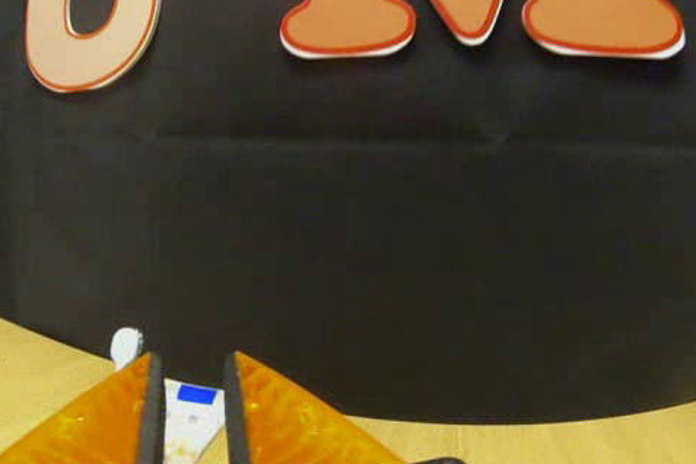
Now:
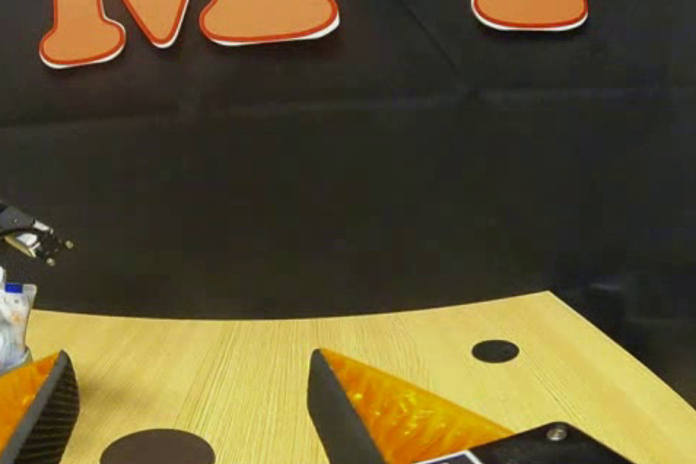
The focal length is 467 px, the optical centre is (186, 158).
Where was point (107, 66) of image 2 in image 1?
[381, 62]
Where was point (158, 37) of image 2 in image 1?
[465, 29]
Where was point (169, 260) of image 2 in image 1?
[412, 355]
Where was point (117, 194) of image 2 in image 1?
[364, 254]
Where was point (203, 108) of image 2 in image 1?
[518, 141]
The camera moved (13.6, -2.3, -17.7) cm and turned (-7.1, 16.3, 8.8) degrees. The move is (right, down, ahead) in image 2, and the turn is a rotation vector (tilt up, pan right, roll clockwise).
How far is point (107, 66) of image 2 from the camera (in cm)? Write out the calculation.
Same point in image 1: (381, 62)
Lens distortion: too large to triangulate
Depth by eye ≈ 54.4 cm
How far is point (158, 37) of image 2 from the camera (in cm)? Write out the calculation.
Same point in image 1: (465, 29)
Lens distortion: too large to triangulate
Depth by eye ≈ 51.2 cm
